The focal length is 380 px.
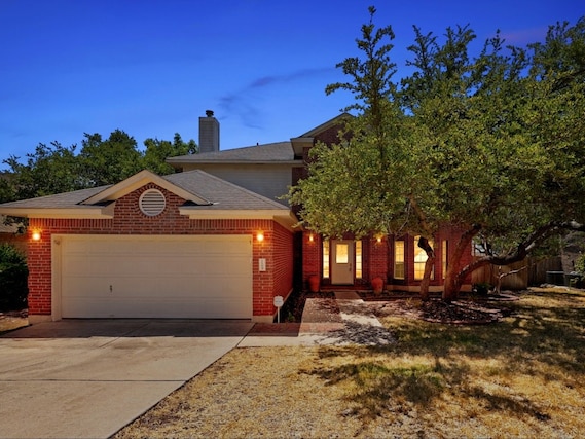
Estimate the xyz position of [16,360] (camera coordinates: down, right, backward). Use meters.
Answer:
(2.51, -4.90, -6.76)

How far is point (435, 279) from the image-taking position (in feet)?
51.4

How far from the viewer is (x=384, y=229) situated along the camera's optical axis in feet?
35.8

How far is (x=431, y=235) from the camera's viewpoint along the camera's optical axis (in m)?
11.2

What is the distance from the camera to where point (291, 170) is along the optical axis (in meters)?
17.8

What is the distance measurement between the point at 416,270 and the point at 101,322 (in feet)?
38.3

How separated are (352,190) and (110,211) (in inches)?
241

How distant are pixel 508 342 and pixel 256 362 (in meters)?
5.31

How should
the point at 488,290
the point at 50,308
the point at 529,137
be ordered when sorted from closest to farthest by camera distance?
the point at 529,137
the point at 50,308
the point at 488,290

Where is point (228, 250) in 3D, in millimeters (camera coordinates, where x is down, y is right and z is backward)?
(809, -1675, -10035)

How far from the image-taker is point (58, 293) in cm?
996

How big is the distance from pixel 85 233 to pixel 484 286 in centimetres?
1406

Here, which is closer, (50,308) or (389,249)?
(50,308)

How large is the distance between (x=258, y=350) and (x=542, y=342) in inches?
232

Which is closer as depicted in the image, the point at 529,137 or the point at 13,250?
the point at 529,137

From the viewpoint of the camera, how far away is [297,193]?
10502mm

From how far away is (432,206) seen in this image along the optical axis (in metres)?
9.60

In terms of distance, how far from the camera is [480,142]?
812 centimetres

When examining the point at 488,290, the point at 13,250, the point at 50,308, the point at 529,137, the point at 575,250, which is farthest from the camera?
the point at 575,250

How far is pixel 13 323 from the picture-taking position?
32.3 feet

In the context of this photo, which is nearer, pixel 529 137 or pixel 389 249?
pixel 529 137

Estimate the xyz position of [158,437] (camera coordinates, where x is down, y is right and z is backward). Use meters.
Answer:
(2.32, -1.42, -4.06)

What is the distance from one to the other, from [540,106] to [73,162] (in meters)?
17.1
